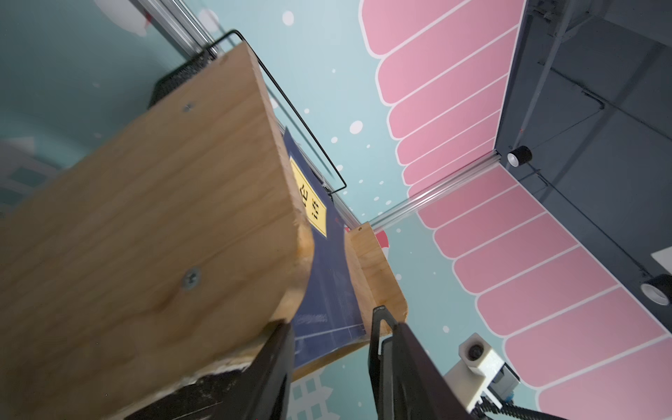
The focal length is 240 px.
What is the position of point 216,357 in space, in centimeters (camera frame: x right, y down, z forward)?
(-4.7, 5.5, 9.0)

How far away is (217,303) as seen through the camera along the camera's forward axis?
0.322 feet

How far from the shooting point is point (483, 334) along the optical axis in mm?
614

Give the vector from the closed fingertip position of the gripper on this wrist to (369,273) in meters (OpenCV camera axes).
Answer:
(0.058, 0.080, 0.373)

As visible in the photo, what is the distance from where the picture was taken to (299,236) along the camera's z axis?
98 mm

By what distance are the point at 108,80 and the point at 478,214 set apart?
873 millimetres

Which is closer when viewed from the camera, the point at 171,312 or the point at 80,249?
the point at 171,312

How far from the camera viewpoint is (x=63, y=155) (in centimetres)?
34.2

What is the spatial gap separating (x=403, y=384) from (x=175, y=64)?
411 mm

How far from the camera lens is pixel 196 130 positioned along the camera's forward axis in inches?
6.28

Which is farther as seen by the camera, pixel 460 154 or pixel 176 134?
pixel 460 154

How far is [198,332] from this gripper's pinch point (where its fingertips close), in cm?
5.8

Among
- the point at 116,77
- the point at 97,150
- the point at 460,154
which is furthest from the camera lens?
the point at 460,154

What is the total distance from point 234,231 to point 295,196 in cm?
3.3

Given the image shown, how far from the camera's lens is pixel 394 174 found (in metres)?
0.69

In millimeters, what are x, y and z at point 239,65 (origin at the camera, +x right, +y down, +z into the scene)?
(-76, -96, 176)

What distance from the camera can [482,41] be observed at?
0.47 m

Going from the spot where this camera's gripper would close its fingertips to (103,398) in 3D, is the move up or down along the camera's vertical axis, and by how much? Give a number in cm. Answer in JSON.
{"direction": "down", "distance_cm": 2.7}

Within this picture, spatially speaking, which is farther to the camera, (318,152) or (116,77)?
(318,152)

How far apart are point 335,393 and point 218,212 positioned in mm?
766

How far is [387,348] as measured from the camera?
8.37 inches

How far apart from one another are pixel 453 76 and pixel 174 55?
20.12 inches

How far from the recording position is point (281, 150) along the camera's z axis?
129mm

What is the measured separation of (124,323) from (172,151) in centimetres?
10.0

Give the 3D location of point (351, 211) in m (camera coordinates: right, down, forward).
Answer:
(0.036, 0.025, 0.748)

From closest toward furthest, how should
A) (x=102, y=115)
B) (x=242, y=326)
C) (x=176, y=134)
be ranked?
(x=242, y=326)
(x=176, y=134)
(x=102, y=115)

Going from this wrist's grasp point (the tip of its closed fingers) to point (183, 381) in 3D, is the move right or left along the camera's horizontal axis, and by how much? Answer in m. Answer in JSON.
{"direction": "left", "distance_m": 0.062}
